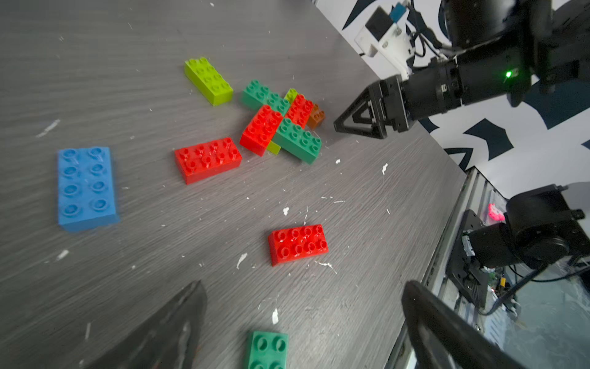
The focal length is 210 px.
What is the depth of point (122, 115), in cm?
23.1
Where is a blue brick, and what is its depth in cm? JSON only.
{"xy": [87, 201], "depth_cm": 16.5}
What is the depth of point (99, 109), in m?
0.223
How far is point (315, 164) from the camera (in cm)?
33.1
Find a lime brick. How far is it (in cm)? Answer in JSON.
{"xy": [201, 73], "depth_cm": 28.5}
